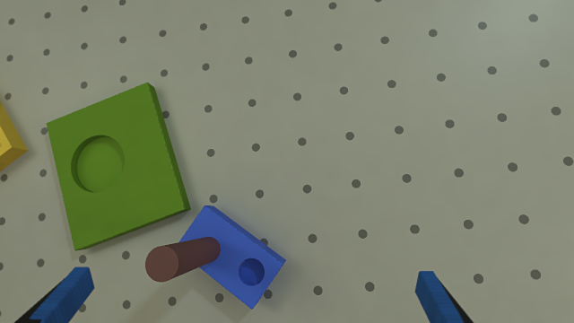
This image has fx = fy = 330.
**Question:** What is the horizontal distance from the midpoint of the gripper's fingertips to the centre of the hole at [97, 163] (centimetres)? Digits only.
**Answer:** 17

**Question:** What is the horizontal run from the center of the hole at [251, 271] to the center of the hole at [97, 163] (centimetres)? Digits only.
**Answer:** 16

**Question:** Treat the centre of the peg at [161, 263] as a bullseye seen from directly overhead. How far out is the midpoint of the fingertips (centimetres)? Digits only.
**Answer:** 6

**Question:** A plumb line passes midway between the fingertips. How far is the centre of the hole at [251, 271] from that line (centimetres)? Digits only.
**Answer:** 4

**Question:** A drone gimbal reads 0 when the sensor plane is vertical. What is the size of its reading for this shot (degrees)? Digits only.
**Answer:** 79

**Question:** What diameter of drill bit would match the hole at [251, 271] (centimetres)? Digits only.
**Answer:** 2

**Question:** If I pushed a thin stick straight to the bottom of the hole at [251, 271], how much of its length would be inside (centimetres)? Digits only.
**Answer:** 1

